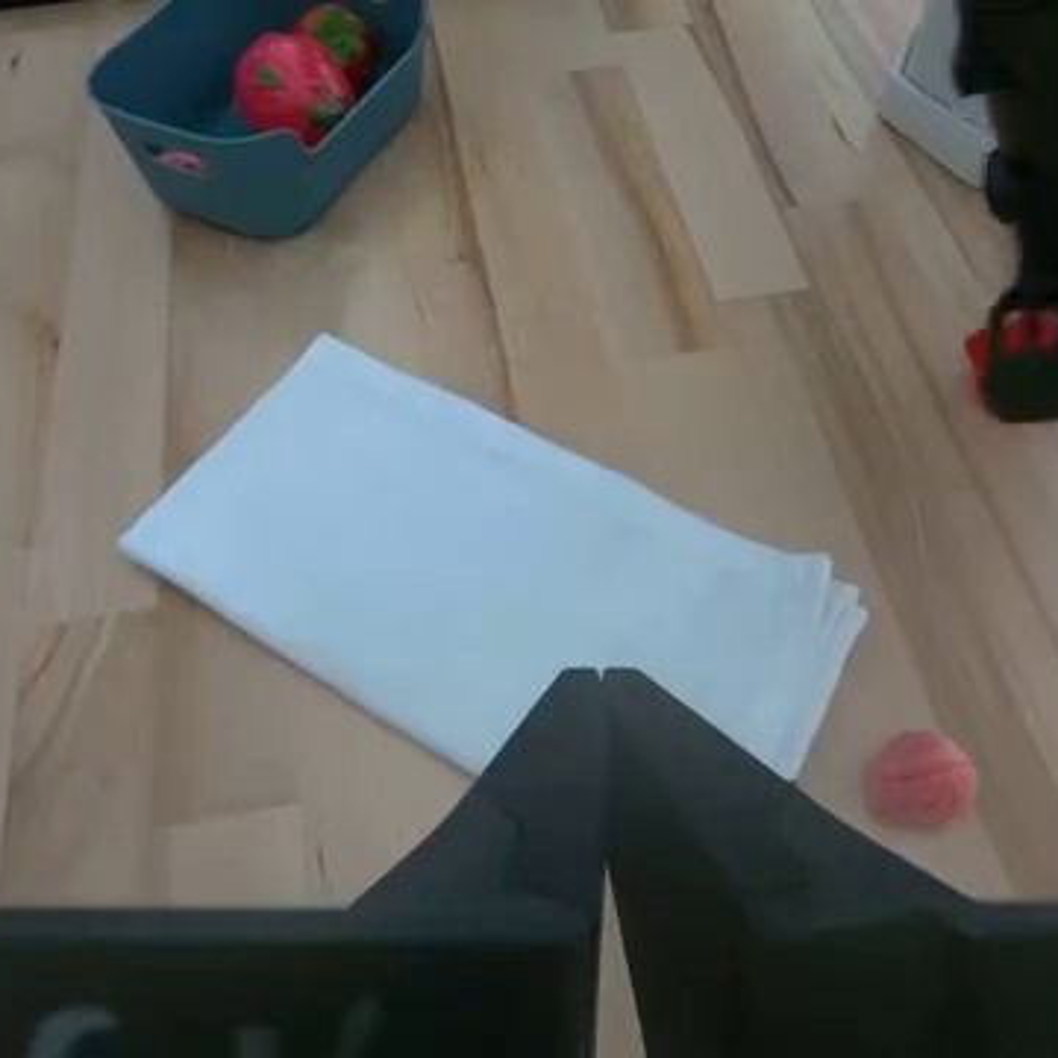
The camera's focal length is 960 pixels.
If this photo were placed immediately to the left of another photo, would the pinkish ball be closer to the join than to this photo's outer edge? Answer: yes
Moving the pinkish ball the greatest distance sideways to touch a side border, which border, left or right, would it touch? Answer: left
